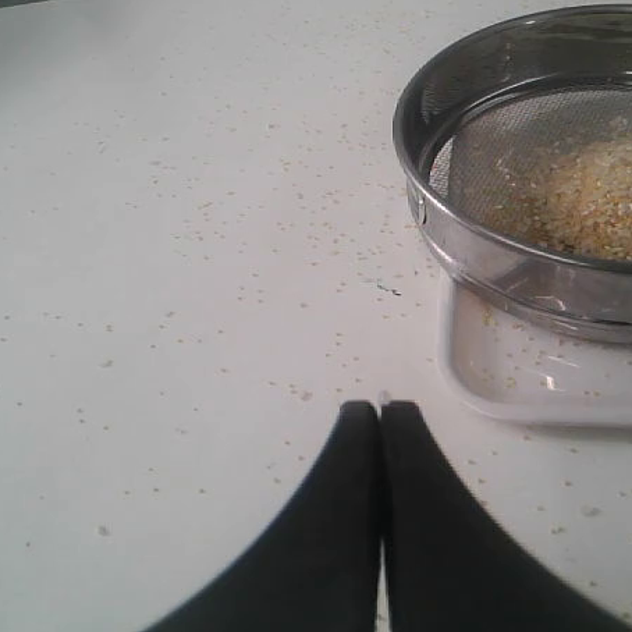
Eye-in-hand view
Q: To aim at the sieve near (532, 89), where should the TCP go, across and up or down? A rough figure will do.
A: 4 inches to the right and 1 inch up
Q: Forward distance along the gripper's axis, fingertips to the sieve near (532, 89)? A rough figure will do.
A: 12 inches
